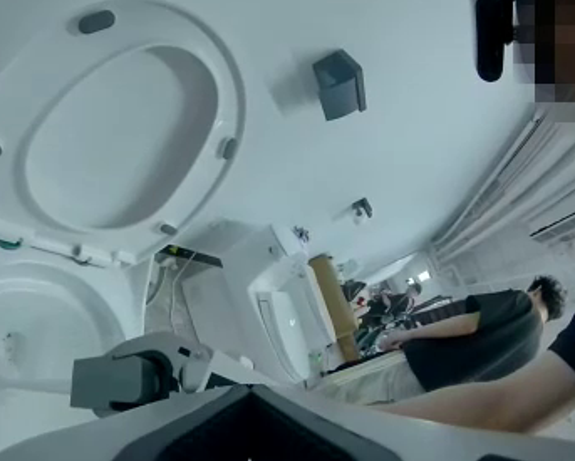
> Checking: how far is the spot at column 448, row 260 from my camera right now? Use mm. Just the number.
5562
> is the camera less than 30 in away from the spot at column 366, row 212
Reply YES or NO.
NO
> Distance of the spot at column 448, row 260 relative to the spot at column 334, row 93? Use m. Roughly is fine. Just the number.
6.16
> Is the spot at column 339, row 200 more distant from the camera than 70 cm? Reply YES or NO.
YES
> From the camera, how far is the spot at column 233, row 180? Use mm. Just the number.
1035
